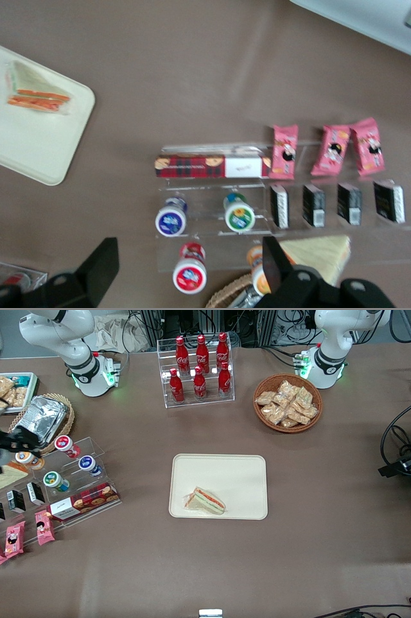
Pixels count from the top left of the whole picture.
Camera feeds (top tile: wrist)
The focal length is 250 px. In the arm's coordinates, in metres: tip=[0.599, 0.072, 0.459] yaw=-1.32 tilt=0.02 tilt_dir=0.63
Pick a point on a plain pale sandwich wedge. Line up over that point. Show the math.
Plain pale sandwich wedge: at (321, 252)
Spot straight below the gripper: (205, 161)
Gap right in the image ≈ 0.207 m
Gap up in the image ≈ -0.160 m
Image right, in the arm's axes = (cos(yaw), sin(yaw)) = (cos(-1.32), sin(-1.32)) = (0.248, -0.969)
Image up, in the arm's axes = (-sin(yaw), cos(yaw)) = (0.969, 0.248)
Move = gap right × image right + gap up × image up = 0.207 × (0.248, -0.969) + (-0.160) × (0.969, 0.248) = (-0.104, -0.240) m
New position = tip + move = (0.599, 0.072) + (-0.104, -0.240) = (0.495, -0.168) m
Length of the move = √((-0.104)² + (-0.240)²) = 0.262 m
Lined up already (within 0.02 m)? 0.262 ≥ 0.02, so no
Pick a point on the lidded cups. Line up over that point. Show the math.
Lidded cups: at (190, 276)
Spot straight below the gripper: (205, 161)
Gap right in the image ≈ -0.027 m
Gap up in the image ≈ -0.175 m
Image right, in the arm's axes = (cos(yaw), sin(yaw)) = (cos(-1.32), sin(-1.32)) = (0.248, -0.969)
Image up, in the arm's axes = (-sin(yaw), cos(yaw)) = (0.969, 0.248)
Move = gap right × image right + gap up × image up = -0.027 × (0.248, -0.969) + (-0.175) × (0.969, 0.248) = (-0.176, -0.017) m
New position = tip + move = (0.599, 0.072) + (-0.176, -0.017) = (0.423, 0.055) m
Length of the move = √((-0.176)² + (-0.017)²) = 0.177 m
Lined up already (within 0.02 m)? 0.177 ≥ 0.02, so no
